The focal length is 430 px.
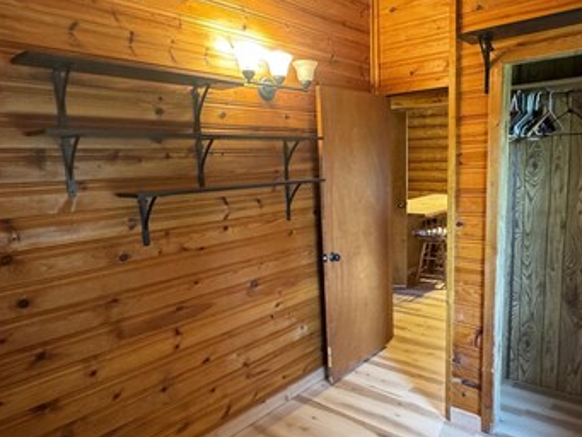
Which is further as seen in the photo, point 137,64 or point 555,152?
point 555,152

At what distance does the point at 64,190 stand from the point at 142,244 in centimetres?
40

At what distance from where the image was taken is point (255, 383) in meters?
2.66

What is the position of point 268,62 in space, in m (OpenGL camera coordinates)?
(-0.10, 0.88, -2.51)

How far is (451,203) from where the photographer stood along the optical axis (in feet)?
7.61

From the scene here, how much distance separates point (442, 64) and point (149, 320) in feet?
7.95

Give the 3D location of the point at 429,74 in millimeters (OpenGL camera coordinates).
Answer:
(993, 1007, -2961)

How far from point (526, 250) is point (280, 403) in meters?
1.90

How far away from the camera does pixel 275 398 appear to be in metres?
2.76

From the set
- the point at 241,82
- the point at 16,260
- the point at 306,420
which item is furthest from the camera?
the point at 306,420

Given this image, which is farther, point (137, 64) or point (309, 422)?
point (309, 422)

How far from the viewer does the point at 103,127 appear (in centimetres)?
199

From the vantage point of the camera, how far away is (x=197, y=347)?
2.35m

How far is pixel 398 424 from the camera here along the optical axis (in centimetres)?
247

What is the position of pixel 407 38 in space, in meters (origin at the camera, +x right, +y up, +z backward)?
(0.85, 1.28, -3.04)

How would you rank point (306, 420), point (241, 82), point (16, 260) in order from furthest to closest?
point (306, 420) > point (241, 82) > point (16, 260)

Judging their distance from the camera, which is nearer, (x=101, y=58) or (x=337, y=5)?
(x=101, y=58)

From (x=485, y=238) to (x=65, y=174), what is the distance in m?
1.99

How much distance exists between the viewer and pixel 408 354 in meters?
3.38

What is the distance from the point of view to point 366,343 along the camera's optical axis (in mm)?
3311

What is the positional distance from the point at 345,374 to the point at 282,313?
771 millimetres

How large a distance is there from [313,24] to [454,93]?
43.2 inches

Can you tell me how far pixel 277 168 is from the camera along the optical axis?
271 centimetres
